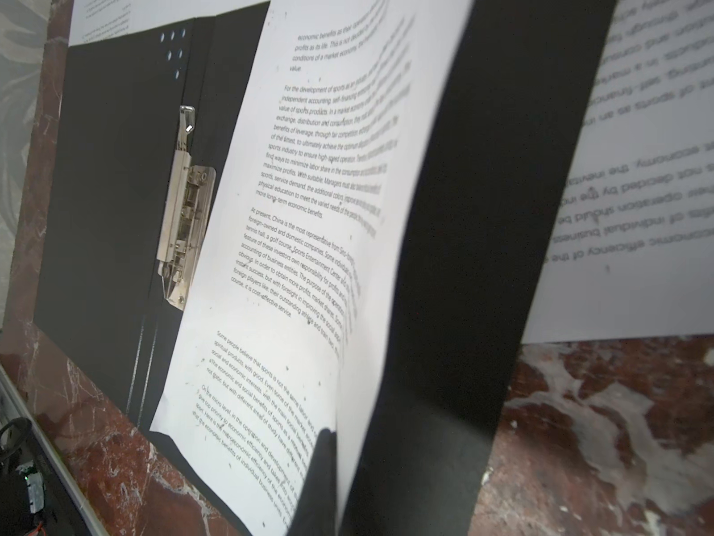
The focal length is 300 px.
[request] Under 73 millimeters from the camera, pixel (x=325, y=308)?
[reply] no
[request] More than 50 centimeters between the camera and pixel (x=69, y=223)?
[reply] no
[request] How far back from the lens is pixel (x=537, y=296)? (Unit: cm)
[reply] roughly 12.2 centimeters
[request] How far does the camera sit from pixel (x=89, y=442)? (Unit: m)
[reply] roughly 0.270 meters
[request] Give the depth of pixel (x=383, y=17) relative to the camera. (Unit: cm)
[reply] roughly 15.3 centimeters
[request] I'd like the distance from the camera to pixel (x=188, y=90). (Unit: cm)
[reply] roughly 22.2 centimeters
